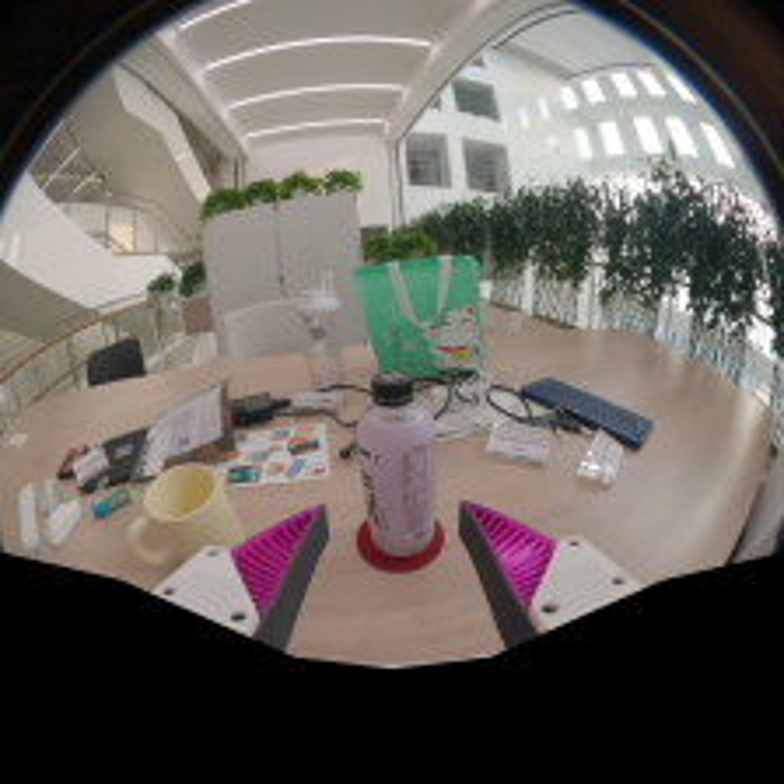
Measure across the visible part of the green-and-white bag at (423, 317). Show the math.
Physical span ≈ 24.6 cm
Edge pixels: (365, 322), (480, 313)
Span in the image = √((480 - 365)² + (322 - 313)²) = 115 px
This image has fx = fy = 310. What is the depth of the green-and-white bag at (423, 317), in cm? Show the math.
Depth = focal length × physical span / span in the image = 310 × 24.6 / 115 = 66.3 cm
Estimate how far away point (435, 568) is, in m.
0.25
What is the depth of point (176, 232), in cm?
445.0
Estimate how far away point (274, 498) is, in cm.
34.5
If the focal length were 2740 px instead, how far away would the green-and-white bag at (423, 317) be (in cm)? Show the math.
Depth = focal length × physical span / span in the image = 2740 × 24.6 / 115 = 586.1 cm
